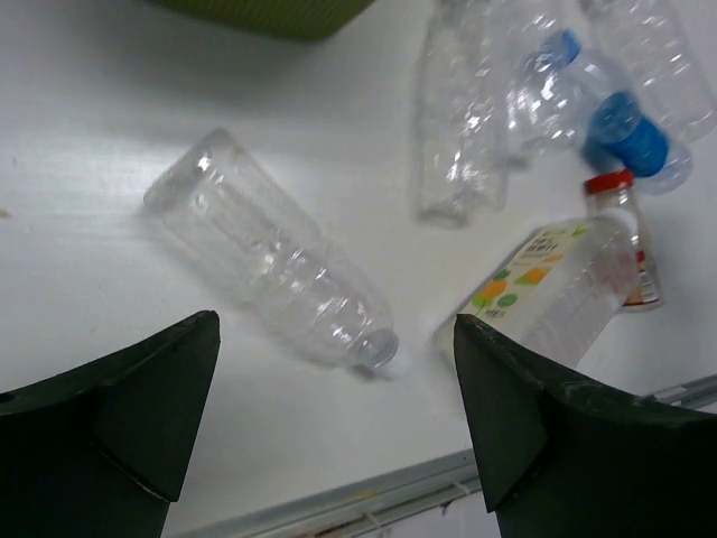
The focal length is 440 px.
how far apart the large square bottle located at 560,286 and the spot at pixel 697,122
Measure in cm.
About 44.8 centimeters
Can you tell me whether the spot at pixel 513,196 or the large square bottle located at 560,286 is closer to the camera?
The large square bottle located at 560,286
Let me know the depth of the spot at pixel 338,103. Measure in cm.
About 33.6 centimeters
